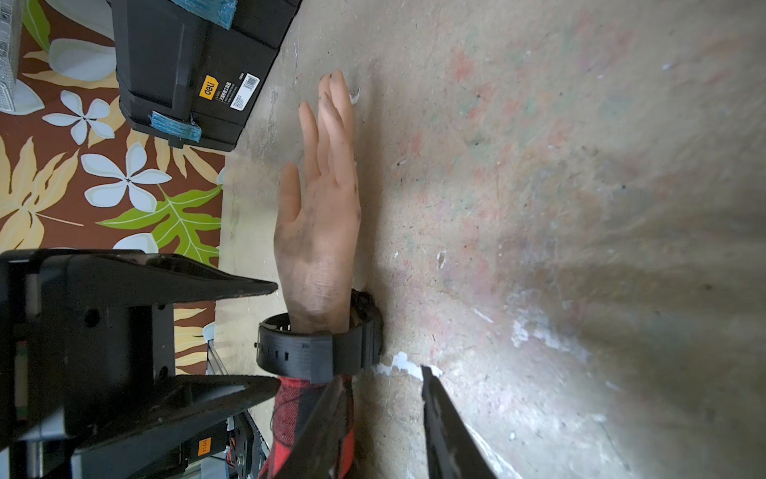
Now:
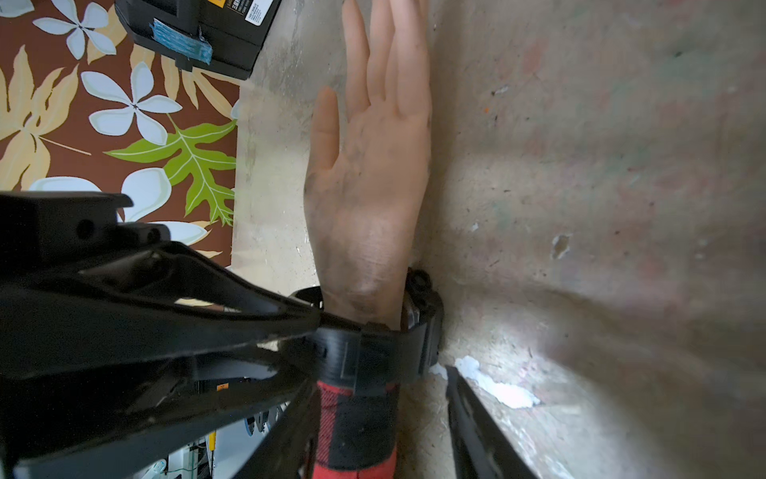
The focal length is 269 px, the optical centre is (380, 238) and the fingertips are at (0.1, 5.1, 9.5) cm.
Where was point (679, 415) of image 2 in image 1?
[505, 356]
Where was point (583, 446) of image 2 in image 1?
[467, 396]
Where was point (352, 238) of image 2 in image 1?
[308, 270]
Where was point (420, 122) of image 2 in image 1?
[349, 188]
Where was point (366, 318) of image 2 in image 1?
[320, 327]
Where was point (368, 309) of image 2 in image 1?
[320, 320]
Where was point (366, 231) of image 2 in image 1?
[317, 264]
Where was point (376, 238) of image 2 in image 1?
[323, 268]
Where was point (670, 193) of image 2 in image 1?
[484, 220]
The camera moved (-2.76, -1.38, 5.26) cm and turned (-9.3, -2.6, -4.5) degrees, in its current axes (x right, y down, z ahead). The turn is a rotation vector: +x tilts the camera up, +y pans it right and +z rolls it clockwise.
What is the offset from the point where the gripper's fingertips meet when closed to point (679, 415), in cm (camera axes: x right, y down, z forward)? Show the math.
Same point in image 1: (505, 356)
Lens distortion: small
Without the rotation = (505, 356) rotated by (9.3, 2.6, 4.5) degrees = (505, 318)
Shift in x = 505 − 679 = -174 px
Pixels from centre = 505 − 380 = 125 px
Depth = (focal length × move right − pixels from centre × move ahead) ÷ shift = (269 × (-2.76) − 125 × 5.26) ÷ (-174) = (-742.44 − 657.5) ÷ (-174) = -1399.94 ÷ (-174) = 8.0 cm
Right of the camera ≈ 8.9 cm
Down from the camera ≈ 4.9 cm
From the fingertips = (right, down, depth) − fingertips = (8.9, 4.9, 8.0) − (0.1, 5.1, 9.5) = (8.8, -0.2, -1.5) cm
If I closed now, would that point be between the fingertips? no
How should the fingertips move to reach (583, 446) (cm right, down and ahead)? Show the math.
Same point in image 1: (467, 396)
Lens distortion: small
Without the rotation = (467, 396) rotated by (9.3, 2.6, 4.5) degrees = (463, 350)
Shift in x = 463 − 583 = -120 px
Pixels from centre = 463 − 380 = 83 px
Depth = (focal length × move right − pixels from centre × move ahead) ÷ shift = (269 × (-2.76) − 83 × 5.26) ÷ (-120) = (-742.44 − 436.58) ÷ (-120) = -1179.02 ÷ (-120) = 9.8 cm
Right of the camera ≈ 7.4 cm
Down from the camera ≈ 7.1 cm
From the fingertips = (right, down, depth) − fingertips = (7.4, 7.1, 9.8) − (0.1, 5.1, 9.5) = (7.3, 2.0, 0.3) cm
If I closed now, would that point be between the fingertips? no
